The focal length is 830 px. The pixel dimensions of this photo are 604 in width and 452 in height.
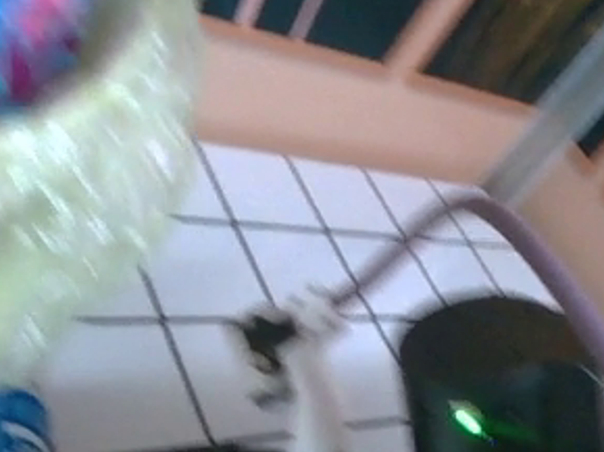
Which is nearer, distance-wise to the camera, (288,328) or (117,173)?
(117,173)

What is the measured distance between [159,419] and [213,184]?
0.843 ft

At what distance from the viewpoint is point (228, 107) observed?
2.457 ft

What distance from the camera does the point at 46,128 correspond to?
0.585 feet

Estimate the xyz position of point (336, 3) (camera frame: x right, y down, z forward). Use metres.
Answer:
(0.031, -0.187, 0.718)

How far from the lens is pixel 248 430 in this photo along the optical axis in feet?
1.78

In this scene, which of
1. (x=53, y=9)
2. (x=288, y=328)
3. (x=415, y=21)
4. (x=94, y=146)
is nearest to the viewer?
(x=94, y=146)

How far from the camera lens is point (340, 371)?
0.63 meters

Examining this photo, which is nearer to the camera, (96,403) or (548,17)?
(96,403)

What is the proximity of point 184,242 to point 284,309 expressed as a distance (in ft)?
1.02

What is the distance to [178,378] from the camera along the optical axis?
1.790 feet

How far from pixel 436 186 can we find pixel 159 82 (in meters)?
0.74

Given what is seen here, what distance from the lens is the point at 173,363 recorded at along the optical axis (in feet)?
1.81

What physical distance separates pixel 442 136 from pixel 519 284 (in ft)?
0.60

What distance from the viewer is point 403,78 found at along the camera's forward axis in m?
0.82

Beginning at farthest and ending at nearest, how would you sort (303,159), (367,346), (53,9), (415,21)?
(303,159) → (415,21) → (367,346) → (53,9)

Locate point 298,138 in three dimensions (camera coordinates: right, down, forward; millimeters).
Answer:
(-1, -83, 812)

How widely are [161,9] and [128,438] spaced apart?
32.4 centimetres

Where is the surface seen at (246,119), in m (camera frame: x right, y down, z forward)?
(-0.048, -0.095, 0.769)

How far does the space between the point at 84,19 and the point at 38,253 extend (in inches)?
3.10

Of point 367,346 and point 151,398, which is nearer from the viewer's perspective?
point 151,398

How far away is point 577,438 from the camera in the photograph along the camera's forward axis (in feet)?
0.82

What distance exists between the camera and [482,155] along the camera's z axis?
38.30 inches
